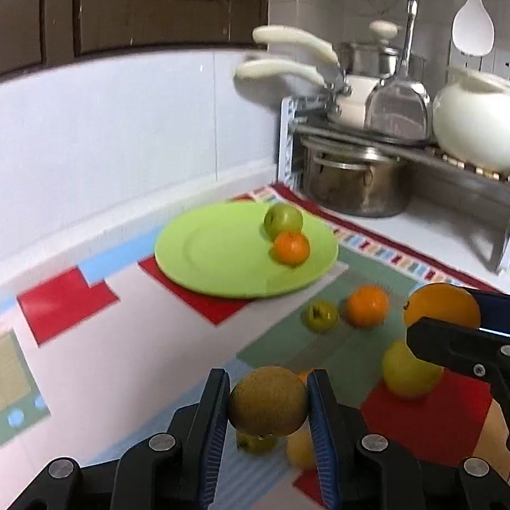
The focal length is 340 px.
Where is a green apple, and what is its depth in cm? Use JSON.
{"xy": [282, 216], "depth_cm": 41.2}
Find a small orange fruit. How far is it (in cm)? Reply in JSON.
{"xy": [291, 249], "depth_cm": 37.8}
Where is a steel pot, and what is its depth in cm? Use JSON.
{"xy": [349, 179], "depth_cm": 48.2}
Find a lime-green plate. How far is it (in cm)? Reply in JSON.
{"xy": [214, 249], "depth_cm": 42.2}
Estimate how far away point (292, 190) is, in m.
0.59
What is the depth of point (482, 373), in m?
0.10
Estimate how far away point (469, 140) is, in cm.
34.7
